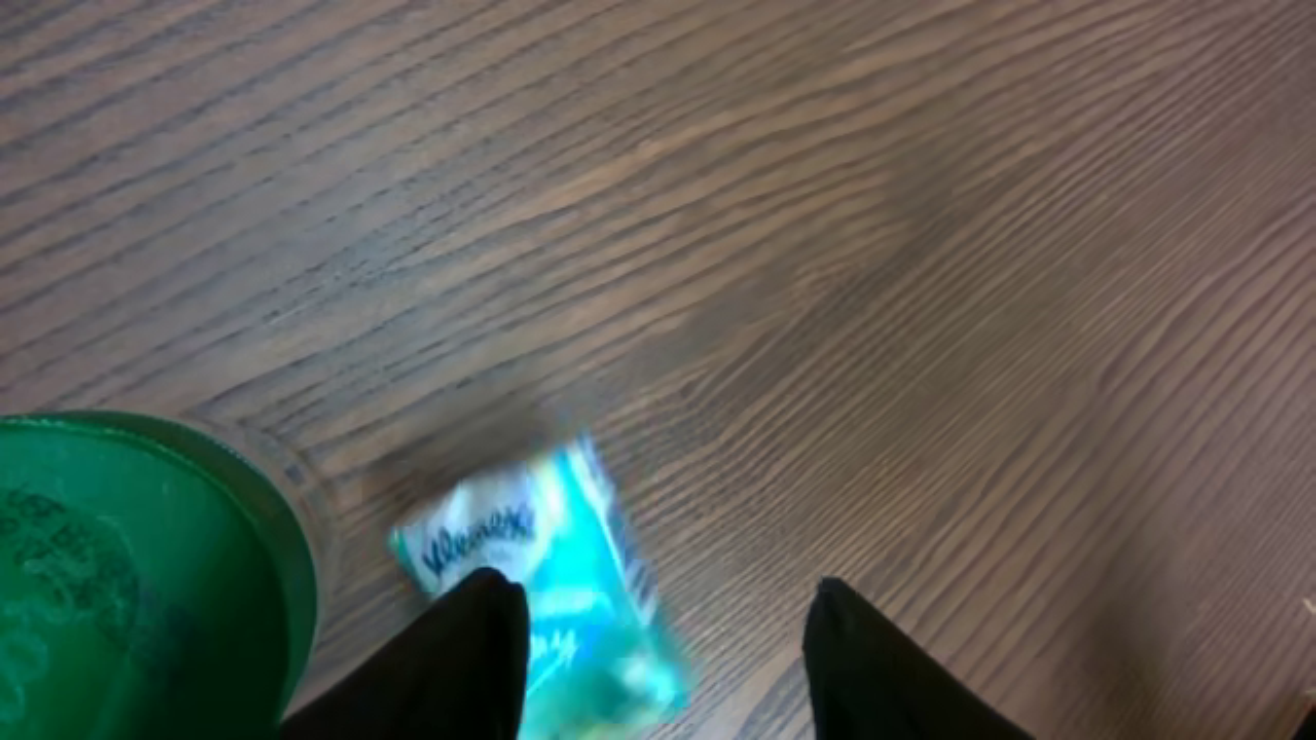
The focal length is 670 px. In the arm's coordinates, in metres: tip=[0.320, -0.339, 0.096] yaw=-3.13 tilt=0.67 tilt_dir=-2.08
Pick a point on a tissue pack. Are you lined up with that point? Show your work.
Tissue pack: at (545, 599)
Spot straight below the gripper: (532, 530)
Error right in the picture ≈ 0.004 m
Error up in the picture ≈ -0.018 m
Picture right, in the arm's axes = (cos(yaw), sin(yaw)) = (cos(-3.13), sin(-3.13)) = (-1.000, -0.012)
Picture up, in the arm's axes = (-sin(yaw), cos(yaw)) = (0.012, -1.000)
Move = error right * picture right + error up * picture up = 0.004 * (-1.000, -0.012) + (-0.018) * (0.012, -1.000) = (-0.004, 0.018) m
New position = tip + move = (0.320, -0.339) + (-0.004, 0.018) = (0.316, -0.321) m
Distance to move = sqrt((-0.004)^2 + 0.018^2) = 0.018 m
Lined up (within 0.02 m)? 0.018 < 0.02, so yes
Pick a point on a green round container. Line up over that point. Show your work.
Green round container: at (124, 586)
Spot straight below the gripper: (532, 530)
Error right in the picture ≈ -0.068 m
Error up in the picture ≈ 0.004 m
Picture right, in the arm's axes = (cos(yaw), sin(yaw)) = (cos(-3.13), sin(-3.13)) = (-1.000, -0.012)
Picture up, in the arm's axes = (-sin(yaw), cos(yaw)) = (0.012, -1.000)
Move = error right * picture right + error up * picture up = -0.068 * (-1.000, -0.012) + 0.004 * (0.012, -1.000) = (0.068, -0.003) m
New position = tip + move = (0.320, -0.339) + (0.068, -0.003) = (0.388, -0.342) m
Distance to move = sqrt(0.068^2 + (-0.003)^2) = 0.068 m
Lined up to begin with (within 0.02 m)? 0.068 >= 0.02, so no
